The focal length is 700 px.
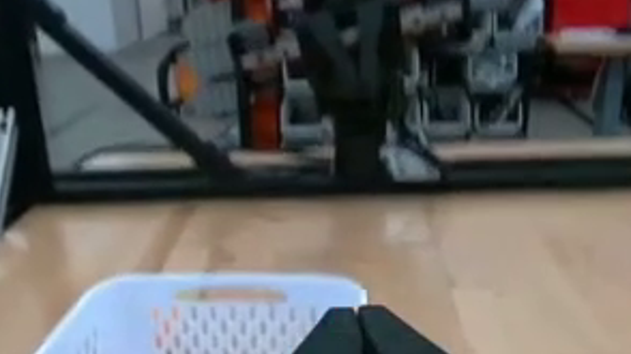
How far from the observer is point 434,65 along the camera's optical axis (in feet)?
6.928

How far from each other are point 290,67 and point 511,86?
64.35 inches

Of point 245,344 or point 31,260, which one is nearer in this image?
point 245,344

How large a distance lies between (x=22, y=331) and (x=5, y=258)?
143mm

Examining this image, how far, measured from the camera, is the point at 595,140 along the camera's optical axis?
0.817m

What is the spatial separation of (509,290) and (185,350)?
0.864ft

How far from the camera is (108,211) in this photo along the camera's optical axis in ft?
2.294

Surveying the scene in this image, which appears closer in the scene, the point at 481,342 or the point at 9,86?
the point at 481,342

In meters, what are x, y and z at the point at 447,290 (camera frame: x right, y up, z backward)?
(0.098, -0.086, -0.523)

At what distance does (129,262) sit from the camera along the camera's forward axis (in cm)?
57.8

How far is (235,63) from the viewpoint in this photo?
544mm

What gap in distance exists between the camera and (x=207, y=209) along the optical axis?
70.1cm

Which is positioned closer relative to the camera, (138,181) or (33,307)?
(33,307)

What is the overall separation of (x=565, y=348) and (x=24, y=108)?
53.1cm

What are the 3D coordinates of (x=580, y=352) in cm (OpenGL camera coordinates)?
(16.6, -11.1, -43.7)

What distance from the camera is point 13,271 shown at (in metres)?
0.562

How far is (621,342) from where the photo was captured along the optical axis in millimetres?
450

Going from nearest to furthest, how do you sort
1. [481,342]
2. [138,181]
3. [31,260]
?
[481,342], [31,260], [138,181]

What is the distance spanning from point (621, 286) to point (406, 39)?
244 millimetres

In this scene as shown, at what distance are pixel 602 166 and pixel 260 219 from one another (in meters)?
0.358

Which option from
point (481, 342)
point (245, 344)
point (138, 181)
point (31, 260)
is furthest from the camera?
point (138, 181)

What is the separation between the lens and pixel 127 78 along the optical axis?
2.236ft

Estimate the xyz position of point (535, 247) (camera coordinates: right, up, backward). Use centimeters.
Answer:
(18.5, -6.1, -59.4)
